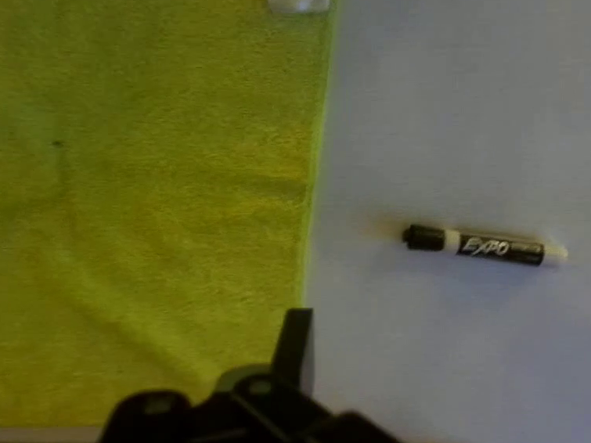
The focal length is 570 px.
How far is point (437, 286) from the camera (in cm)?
43.3
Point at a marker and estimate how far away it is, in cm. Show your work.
Position in the image: (426, 238)
Edge pixels: (402, 235), (567, 257)
Span in pixels = sqrt((567 - 402)**2 + (257 - 235)**2) = 166 px
Physical span ~ 12.9 cm
Distance from the camera = focal length * physical span / span in pixels = 570 * 12.9 / 166 = 44.3 cm
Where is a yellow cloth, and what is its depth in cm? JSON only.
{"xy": [92, 93], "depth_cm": 35.1}
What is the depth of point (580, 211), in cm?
42.0
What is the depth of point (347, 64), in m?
0.361
